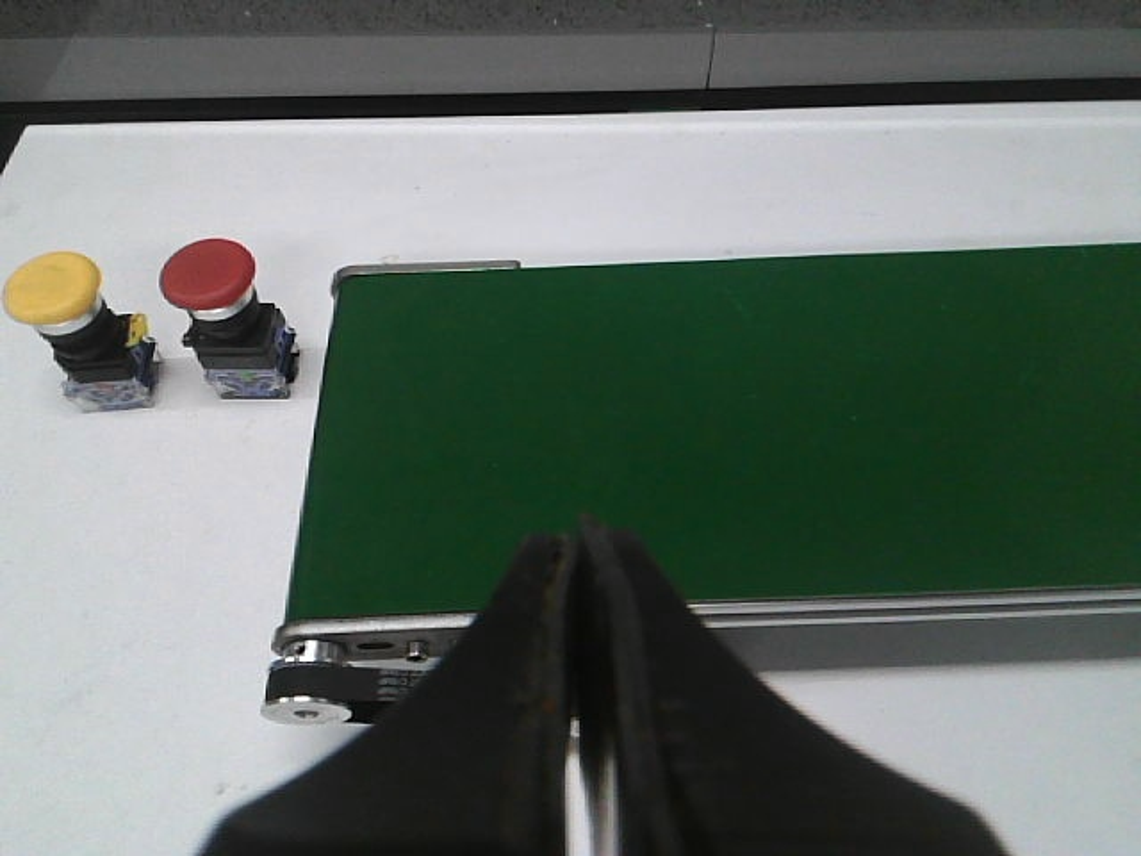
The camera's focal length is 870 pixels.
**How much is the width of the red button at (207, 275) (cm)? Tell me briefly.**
The width of the red button at (207, 275) is 3.7 centimetres.

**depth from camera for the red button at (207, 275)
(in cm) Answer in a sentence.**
The camera sees the red button at (207, 275) at a depth of 36.2 centimetres.

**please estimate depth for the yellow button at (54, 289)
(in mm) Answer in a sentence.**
The camera sees the yellow button at (54, 289) at a depth of 359 millimetres.

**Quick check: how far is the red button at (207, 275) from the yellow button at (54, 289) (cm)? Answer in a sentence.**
A straight line from the red button at (207, 275) to the yellow button at (54, 289) would be 6.1 centimetres long.

